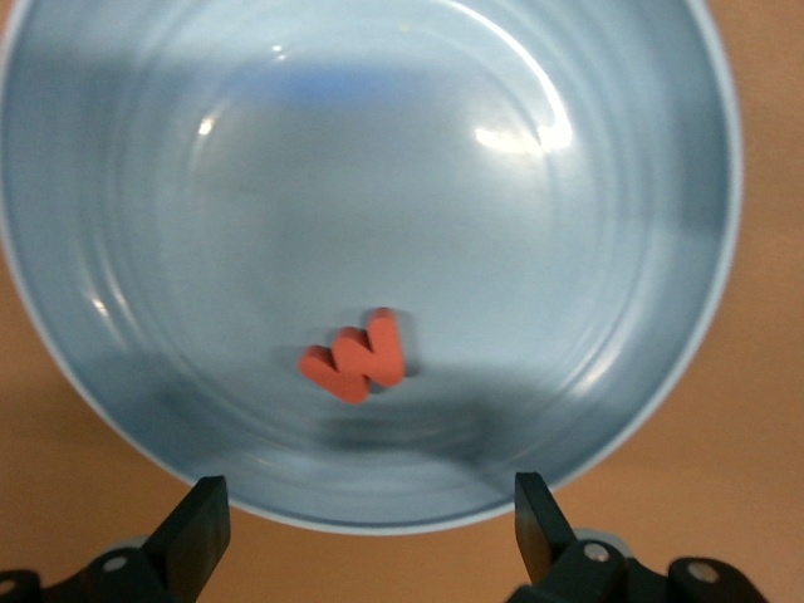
- required TCP move to reach the blue plate at pixel x=378, y=151 (centimetres): right by 0.3; up by 10.6; back by 1.0
